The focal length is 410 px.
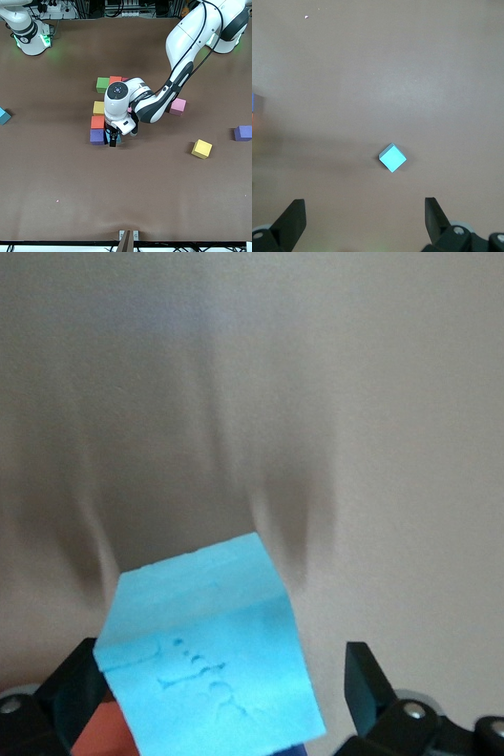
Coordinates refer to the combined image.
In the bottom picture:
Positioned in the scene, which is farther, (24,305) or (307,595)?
(307,595)

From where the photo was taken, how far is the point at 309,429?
0.171m

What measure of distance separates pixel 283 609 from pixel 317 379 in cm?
9.6

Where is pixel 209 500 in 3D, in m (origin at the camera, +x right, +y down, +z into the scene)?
(-0.018, -0.002, 0.173)

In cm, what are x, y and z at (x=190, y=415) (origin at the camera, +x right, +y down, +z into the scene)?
(-2.5, -3.5, 16.3)

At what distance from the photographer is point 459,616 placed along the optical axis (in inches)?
8.13

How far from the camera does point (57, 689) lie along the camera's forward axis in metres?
0.115

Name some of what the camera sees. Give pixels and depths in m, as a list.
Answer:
- light blue block (208, 663): 0.121 m

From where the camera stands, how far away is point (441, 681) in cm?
21.6

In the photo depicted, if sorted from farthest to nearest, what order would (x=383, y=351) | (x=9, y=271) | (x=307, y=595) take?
(x=307, y=595)
(x=383, y=351)
(x=9, y=271)

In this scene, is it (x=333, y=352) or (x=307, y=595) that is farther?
(x=307, y=595)

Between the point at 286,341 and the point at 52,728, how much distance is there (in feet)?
0.483

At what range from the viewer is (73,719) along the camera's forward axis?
0.402 feet

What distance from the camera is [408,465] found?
7.17 inches

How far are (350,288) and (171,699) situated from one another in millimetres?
162

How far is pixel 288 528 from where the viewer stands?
7.13 inches

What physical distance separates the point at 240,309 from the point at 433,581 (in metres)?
0.153

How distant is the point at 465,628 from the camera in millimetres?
209
